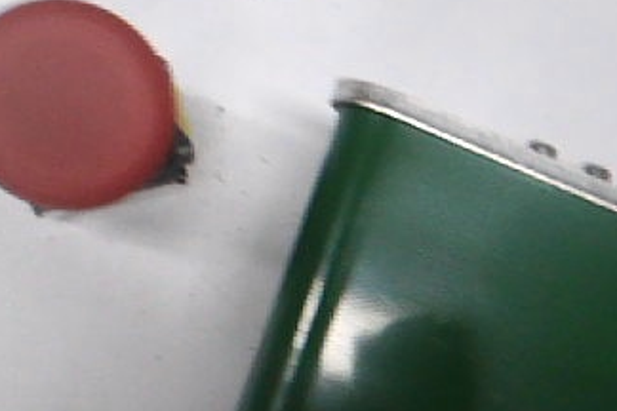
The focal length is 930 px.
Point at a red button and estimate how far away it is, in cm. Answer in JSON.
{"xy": [63, 92], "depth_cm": 17.2}
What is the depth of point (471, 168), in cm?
19.5
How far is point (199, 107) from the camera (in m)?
0.251
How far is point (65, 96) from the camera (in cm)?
17.2
